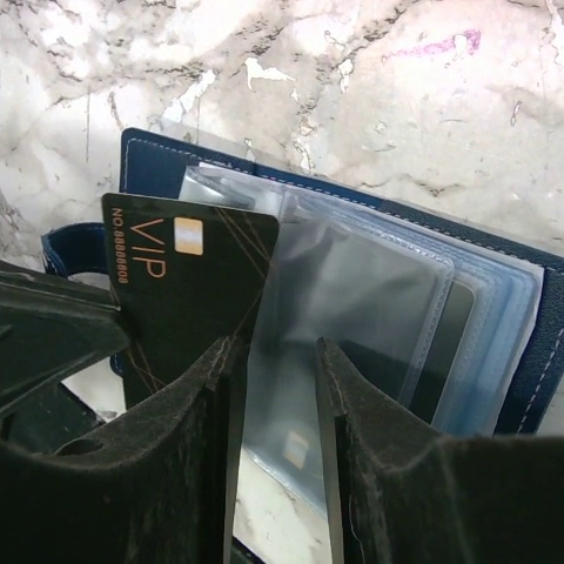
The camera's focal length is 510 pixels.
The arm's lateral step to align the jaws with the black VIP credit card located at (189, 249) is 2.7 cm left.
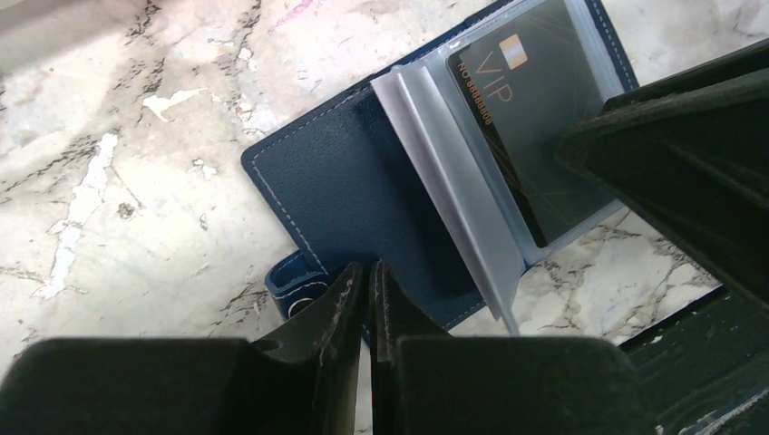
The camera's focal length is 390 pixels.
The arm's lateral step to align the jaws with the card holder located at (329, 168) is 1.4 cm left.
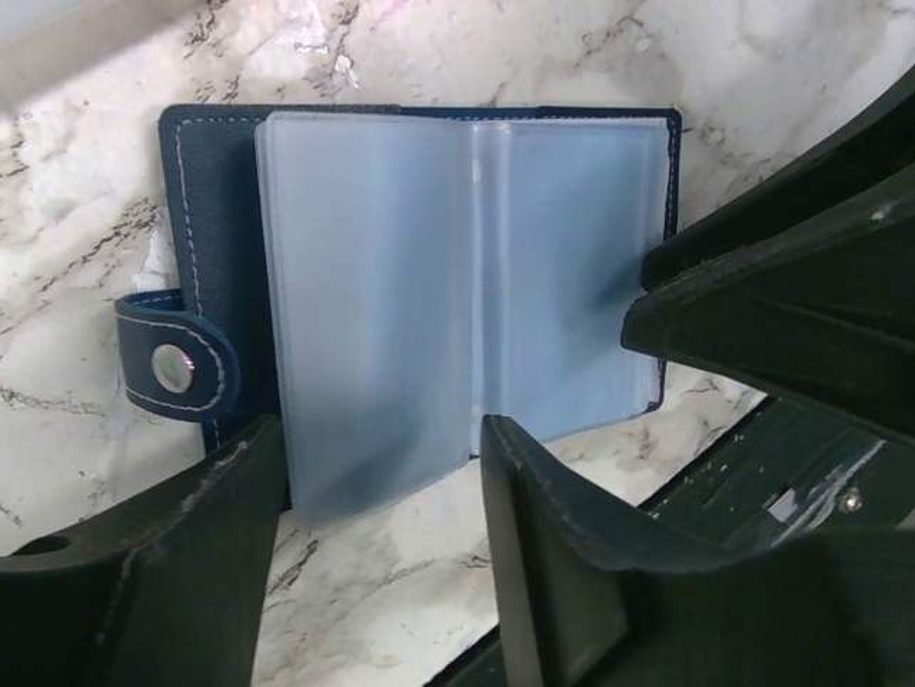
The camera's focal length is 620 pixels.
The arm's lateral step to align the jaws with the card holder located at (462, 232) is 2.0 cm right.
